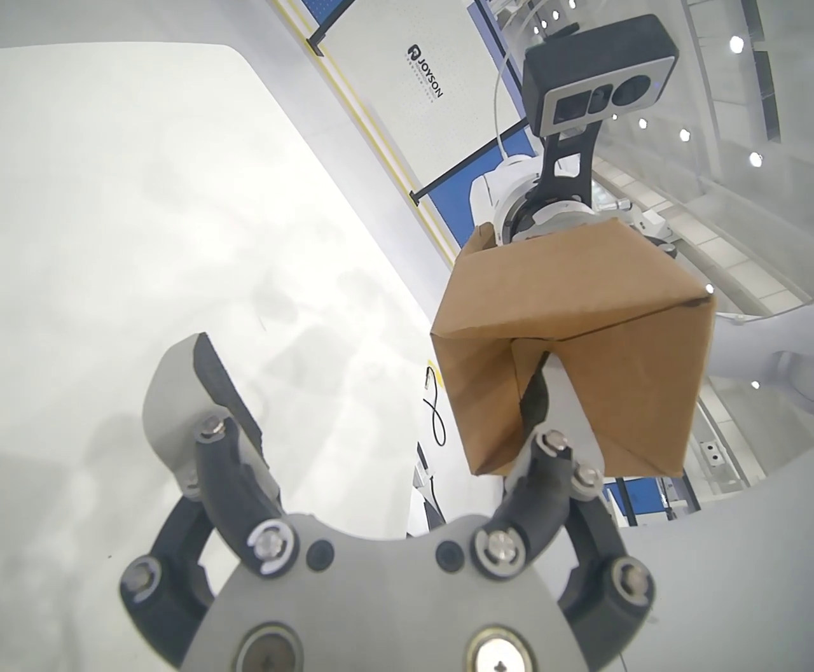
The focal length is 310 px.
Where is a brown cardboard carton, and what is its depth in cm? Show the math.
Pixel: (598, 297)
Edges: (433, 344), (707, 350)
Size in the image = √((707 - 433)² + (350 - 344)²) = 274 px
Physical size ≈ 8.0 cm
Depth = focal length · physical size / size in the image = 310 · 8.0 / 274 = 9.1 cm
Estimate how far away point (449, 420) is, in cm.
192.2
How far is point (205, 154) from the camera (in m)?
0.321
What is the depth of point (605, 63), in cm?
13.1
